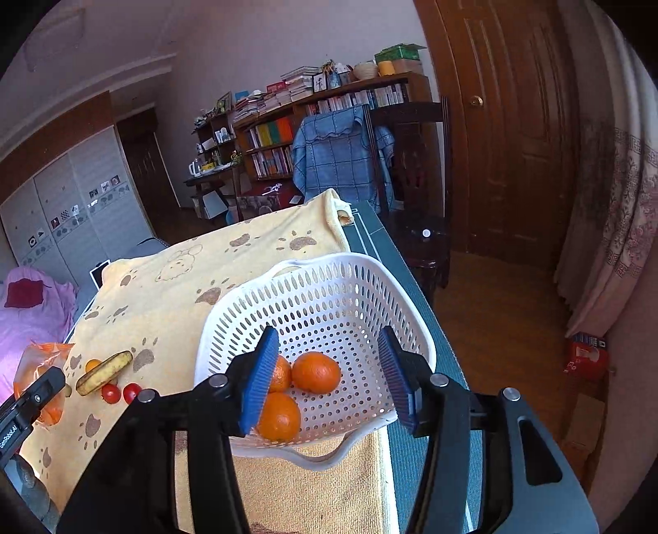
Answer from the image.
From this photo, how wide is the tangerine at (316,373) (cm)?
4.1
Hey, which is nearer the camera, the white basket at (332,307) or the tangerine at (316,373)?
tangerine
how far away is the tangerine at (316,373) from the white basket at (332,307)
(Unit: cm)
8.1
